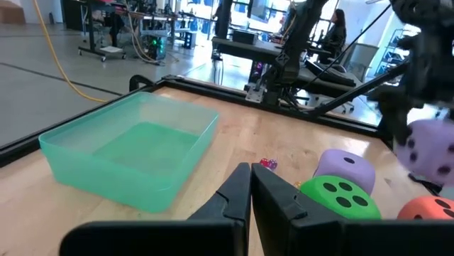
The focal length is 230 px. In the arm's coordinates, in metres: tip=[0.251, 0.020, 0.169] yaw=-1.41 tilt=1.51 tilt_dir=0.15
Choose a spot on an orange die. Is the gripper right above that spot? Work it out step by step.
Orange die: pixel (428, 207)
Going straight down, the gripper lands: below the image
Offset right in the image ≈ 0.270 m
Offset up in the image ≈ 0.138 m
Image right, in the arm's axes = (cos(yaw), sin(yaw)) = (cos(-1.41), sin(-1.41)) = (0.160, -0.987)
Image up, in the arm's axes = (-sin(yaw), cos(yaw)) = (0.987, 0.160)
Move = offset right * image right + offset up * image up = 0.270 * (0.160, -0.987) + 0.138 * (0.987, 0.160) = (0.179, -0.244) m
New position = tip + move = (0.251, 0.020) + (0.179, -0.244) = (0.430, -0.224) m
Distance to move = sqrt(0.179^2 + (-0.244)^2) = 0.303 m
Lined up (within 0.02 m)? 0.303 >= 0.02, so no
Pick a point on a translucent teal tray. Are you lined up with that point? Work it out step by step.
Translucent teal tray: pixel (123, 153)
Going straight down, the gripper lands: below the image
Offset right in the image ≈ -0.166 m
Offset up in the image ≈ 0.257 m
Image right, in the arm's axes = (cos(yaw), sin(yaw)) = (cos(-1.41), sin(-1.41)) = (0.160, -0.987)
Image up, in the arm's axes = (-sin(yaw), cos(yaw)) = (0.987, 0.160)
Move = offset right * image right + offset up * image up = -0.166 * (0.160, -0.987) + 0.257 * (0.987, 0.160) = (0.227, 0.205) m
New position = tip + move = (0.251, 0.020) + (0.227, 0.205) = (0.478, 0.225) m
Distance to move = sqrt(0.227^2 + 0.205^2) = 0.306 m
Lined up (within 0.02 m)? 0.306 >= 0.02, so no
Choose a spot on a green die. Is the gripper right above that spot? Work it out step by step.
Green die: pixel (335, 192)
Going straight down, the gripper lands: below the image
Offset right in the image ≈ 0.139 m
Offset up in the image ≈ 0.132 m
Image right, in the arm's axes = (cos(yaw), sin(yaw)) = (cos(-1.41), sin(-1.41)) = (0.160, -0.987)
Image up, in the arm's axes = (-sin(yaw), cos(yaw)) = (0.987, 0.160)
Move = offset right * image right + offset up * image up = 0.139 * (0.160, -0.987) + 0.132 * (0.987, 0.160) = (0.153, -0.116) m
New position = tip + move = (0.251, 0.020) + (0.153, -0.116) = (0.404, -0.096) m
Distance to move = sqrt(0.153^2 + (-0.116)^2) = 0.192 m
Lined up (within 0.02 m)? 0.192 >= 0.02, so no
